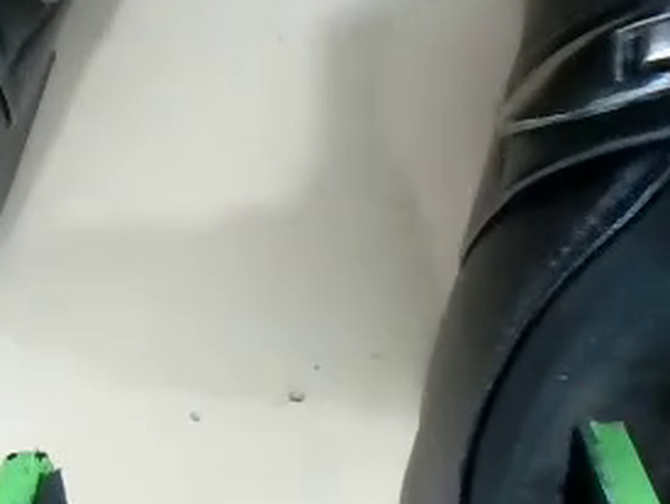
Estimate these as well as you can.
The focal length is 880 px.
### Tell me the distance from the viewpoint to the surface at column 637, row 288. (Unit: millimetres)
Looks like 94 mm.

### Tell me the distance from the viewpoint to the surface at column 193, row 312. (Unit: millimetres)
Looks like 199 mm.

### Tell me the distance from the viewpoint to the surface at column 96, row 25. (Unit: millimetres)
Looks like 172 mm.

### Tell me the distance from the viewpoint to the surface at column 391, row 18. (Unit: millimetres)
Looks like 168 mm.

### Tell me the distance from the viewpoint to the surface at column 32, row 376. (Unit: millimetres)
Looks like 210 mm.

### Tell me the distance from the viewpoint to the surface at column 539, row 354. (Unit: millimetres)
Looks like 102 mm.

